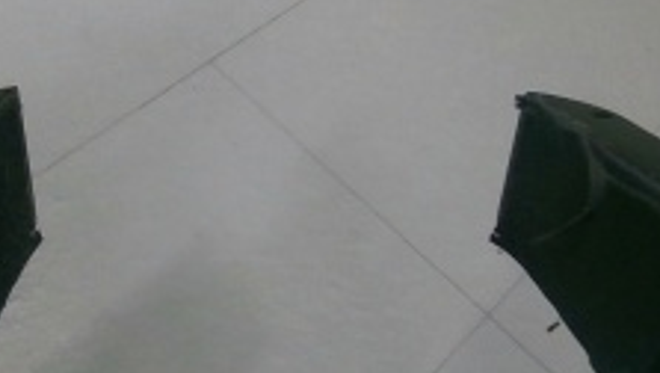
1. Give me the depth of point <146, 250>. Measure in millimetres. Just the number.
138
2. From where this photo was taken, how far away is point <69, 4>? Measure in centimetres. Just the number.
16.9
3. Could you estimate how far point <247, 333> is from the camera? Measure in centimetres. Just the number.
13.3
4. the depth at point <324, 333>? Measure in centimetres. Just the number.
13.7
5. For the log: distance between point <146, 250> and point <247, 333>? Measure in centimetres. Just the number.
2.9
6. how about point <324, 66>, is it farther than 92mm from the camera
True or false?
True
